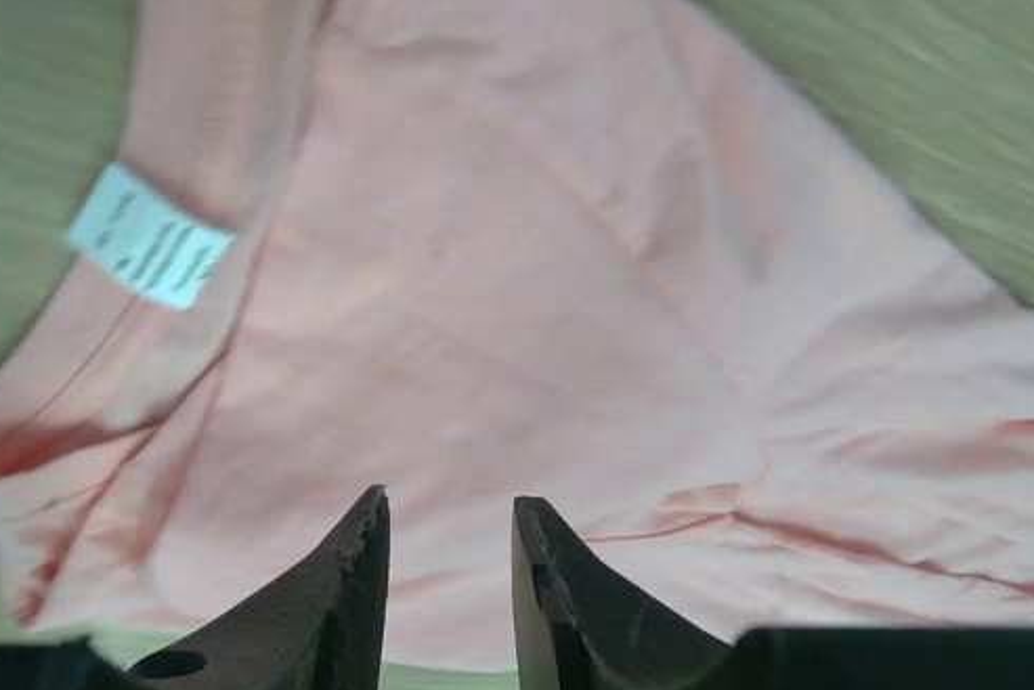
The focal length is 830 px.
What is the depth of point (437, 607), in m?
0.319
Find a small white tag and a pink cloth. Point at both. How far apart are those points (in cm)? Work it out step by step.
Small white tag: pixel (128, 229), depth ≈ 20.2 cm
Pink cloth: pixel (558, 254), depth ≈ 24.9 cm
Gap in the image plane ≈ 11.1 cm
Depth gap = 24.9 - 20.2 = 4.7 cm
Total distance = √(gap in the image plane² + depth gap²) = √(11.1² + 4.7²) = 12.1 cm
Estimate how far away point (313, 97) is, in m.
0.202
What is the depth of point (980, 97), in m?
0.262
